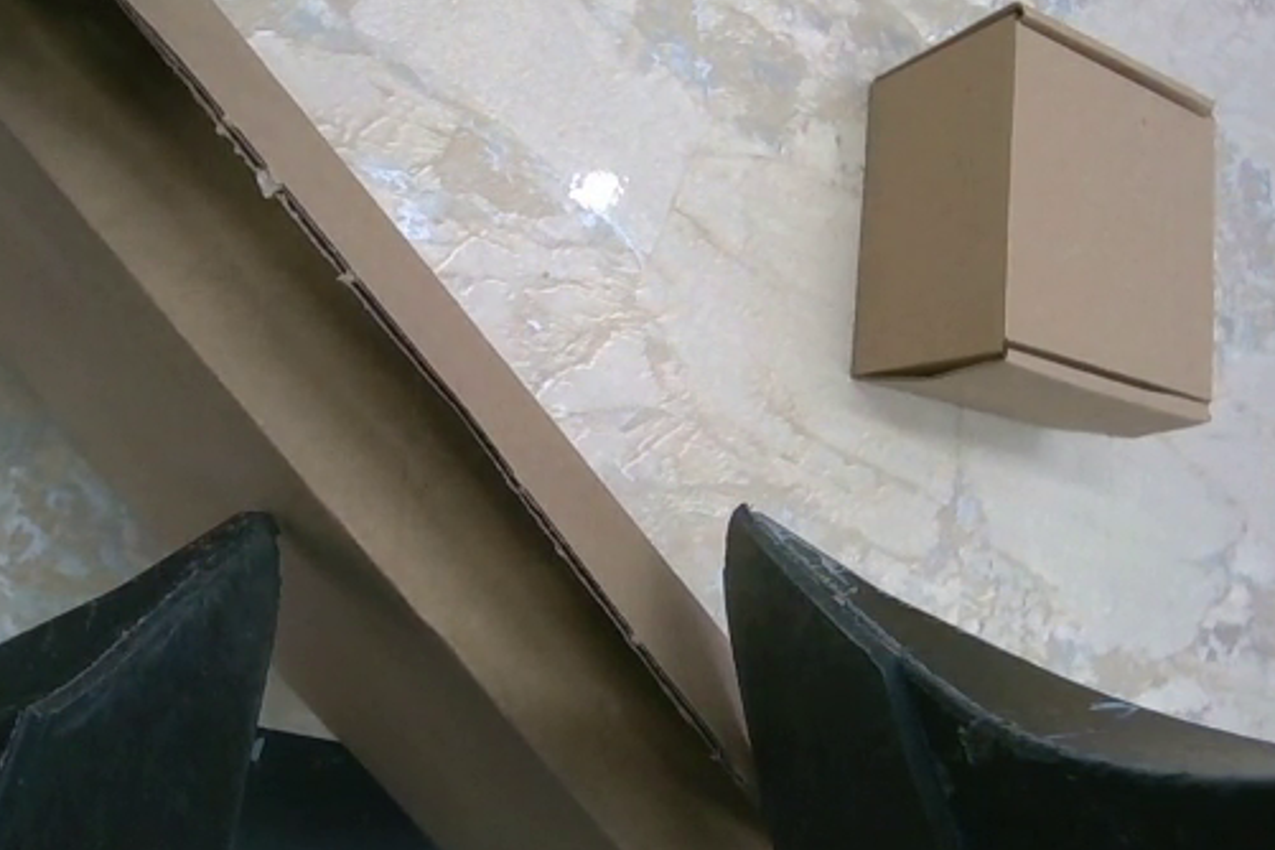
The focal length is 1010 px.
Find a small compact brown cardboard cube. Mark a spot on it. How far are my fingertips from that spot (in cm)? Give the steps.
Where the fingertips would meet: pixel (499, 538), depth ≈ 14.9 cm
Small compact brown cardboard cube: pixel (1034, 286), depth ≈ 29.6 cm
Forward = object depth - fingertip depth = 29.6 - 14.9 = 14.7 cm
Right of the fingertips ≈ 15.8 cm
Down from the fingertips ≈ -5.7 cm
Total distance = √(forward² + right² + down²) = √(14.7² + 15.8² + (-5.7)²) = 22.3 cm
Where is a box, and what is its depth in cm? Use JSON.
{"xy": [128, 204], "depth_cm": 12.0}
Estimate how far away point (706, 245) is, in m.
0.321
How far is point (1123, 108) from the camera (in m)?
0.323
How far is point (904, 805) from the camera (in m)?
0.082
